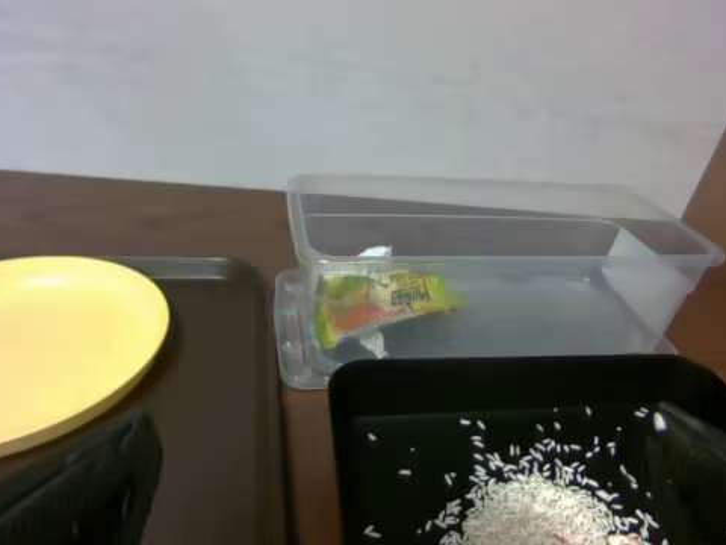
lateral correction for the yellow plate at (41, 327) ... Left.
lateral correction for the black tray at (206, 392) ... Left.
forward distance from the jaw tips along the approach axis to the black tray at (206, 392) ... 17.8 cm.
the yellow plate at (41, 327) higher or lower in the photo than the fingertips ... Higher.
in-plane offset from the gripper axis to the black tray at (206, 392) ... Left: 11.9 cm and down: 12.9 cm.
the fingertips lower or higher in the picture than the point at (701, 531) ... Higher.
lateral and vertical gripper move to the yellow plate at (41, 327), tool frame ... Left: 24.3 cm and down: 10.4 cm.
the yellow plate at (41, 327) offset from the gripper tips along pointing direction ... 21.5 cm.
